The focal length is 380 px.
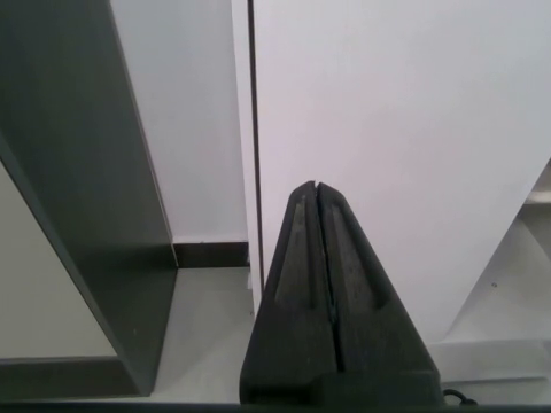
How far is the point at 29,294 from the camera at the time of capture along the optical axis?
44.6cm

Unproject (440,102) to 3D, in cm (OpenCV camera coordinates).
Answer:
(13.3, -8.4, 30.2)

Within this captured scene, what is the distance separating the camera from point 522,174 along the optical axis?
0.35m

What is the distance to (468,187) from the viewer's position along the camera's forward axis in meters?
0.36

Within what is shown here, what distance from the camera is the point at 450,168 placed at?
13.64 inches

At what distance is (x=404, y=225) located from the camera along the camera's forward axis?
15.53 inches

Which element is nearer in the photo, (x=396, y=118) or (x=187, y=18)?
(x=396, y=118)

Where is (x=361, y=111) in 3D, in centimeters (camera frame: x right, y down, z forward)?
(6.9, -7.6, 30.5)

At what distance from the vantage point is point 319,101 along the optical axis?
297 millimetres

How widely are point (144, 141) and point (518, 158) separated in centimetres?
54.3

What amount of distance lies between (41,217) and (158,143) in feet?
1.07

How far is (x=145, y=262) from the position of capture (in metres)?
0.65

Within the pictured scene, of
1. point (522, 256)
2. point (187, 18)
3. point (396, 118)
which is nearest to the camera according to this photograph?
point (396, 118)

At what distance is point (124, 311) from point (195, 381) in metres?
0.23

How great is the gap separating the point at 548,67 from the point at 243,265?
27.79 inches

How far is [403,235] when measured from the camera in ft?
1.33

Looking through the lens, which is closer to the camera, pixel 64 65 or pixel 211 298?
pixel 64 65

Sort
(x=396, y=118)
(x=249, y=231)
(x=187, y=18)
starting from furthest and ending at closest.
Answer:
(x=187, y=18)
(x=249, y=231)
(x=396, y=118)

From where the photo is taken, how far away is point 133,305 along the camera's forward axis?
588 millimetres

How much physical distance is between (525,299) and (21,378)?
2.774 ft

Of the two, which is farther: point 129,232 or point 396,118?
point 129,232

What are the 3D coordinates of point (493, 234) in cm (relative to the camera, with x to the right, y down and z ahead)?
(24.0, 3.1, 40.9)

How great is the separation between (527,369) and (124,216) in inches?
29.22
